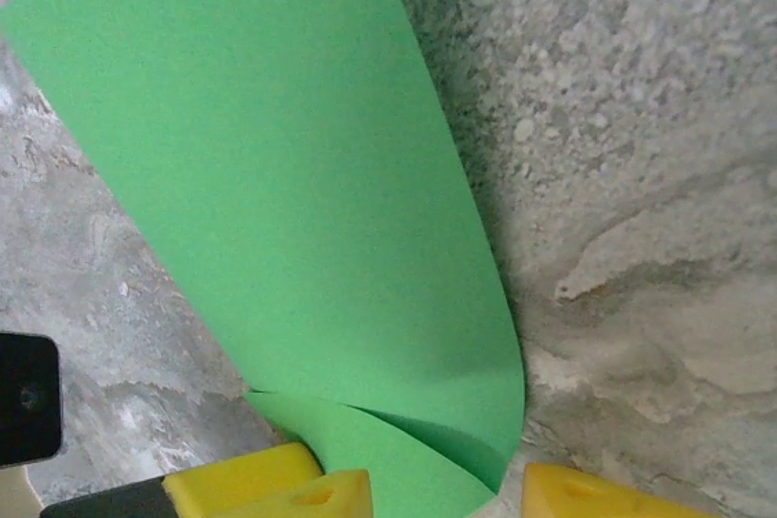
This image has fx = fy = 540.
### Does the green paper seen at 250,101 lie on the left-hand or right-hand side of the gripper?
left

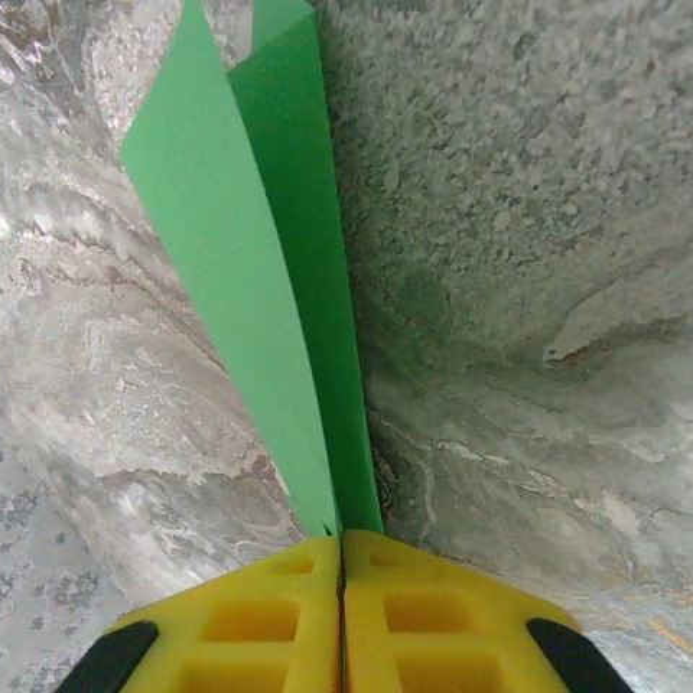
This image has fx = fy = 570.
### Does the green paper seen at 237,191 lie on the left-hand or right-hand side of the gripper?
left

